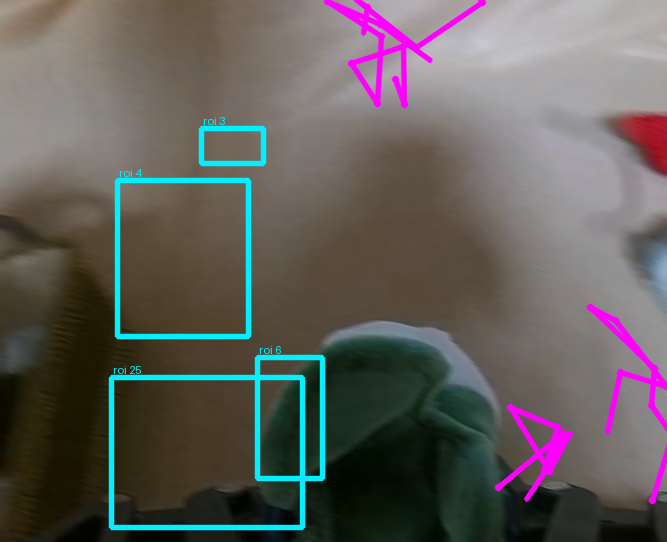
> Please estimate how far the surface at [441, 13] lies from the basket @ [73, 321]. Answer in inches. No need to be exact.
15
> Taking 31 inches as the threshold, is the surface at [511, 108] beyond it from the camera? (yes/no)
No
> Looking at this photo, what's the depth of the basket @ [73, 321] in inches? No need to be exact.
11
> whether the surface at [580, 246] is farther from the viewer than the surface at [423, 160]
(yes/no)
No
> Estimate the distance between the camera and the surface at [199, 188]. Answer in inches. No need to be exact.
17
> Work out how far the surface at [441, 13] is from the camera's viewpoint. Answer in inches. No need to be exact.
17
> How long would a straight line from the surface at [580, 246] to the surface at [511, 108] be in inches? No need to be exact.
6
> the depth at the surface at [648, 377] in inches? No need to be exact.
10
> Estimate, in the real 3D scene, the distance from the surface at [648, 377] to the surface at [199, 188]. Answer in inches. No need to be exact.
15
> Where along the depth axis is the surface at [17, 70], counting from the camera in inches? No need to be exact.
16
